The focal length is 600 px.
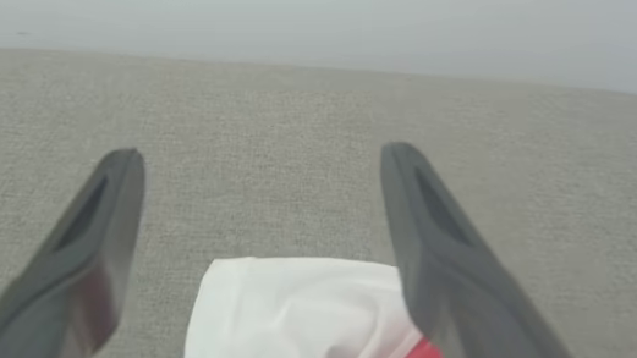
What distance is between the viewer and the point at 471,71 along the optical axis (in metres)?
0.648

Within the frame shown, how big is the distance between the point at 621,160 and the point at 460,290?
0.360 metres

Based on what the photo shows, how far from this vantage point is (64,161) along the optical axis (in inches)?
12.87

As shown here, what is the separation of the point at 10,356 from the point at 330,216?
0.821 feet

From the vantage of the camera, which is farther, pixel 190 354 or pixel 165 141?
pixel 165 141

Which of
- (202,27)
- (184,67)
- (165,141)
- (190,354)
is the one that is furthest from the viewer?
(202,27)

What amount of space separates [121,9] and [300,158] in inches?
13.46

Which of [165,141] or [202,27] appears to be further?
[202,27]

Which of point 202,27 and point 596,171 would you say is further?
point 202,27

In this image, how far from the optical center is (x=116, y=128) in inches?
14.12

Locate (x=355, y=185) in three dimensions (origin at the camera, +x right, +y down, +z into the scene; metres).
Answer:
(0.020, 0.003, 0.338)

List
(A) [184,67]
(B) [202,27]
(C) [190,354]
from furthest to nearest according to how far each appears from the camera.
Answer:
(B) [202,27], (A) [184,67], (C) [190,354]

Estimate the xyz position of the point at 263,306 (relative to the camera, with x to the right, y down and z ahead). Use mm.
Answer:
(-21, 48, 232)

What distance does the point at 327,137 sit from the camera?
374mm

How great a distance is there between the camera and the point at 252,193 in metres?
0.321

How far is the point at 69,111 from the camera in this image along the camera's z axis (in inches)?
14.61

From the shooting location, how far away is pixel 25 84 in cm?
39.6

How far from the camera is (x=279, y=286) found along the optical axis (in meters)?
0.239

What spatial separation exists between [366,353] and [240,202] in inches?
4.93

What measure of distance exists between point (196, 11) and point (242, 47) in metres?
0.060

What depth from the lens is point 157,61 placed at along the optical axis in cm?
44.3

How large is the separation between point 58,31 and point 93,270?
0.598 metres

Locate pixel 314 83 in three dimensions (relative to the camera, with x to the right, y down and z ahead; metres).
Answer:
(-0.004, -0.070, 0.434)
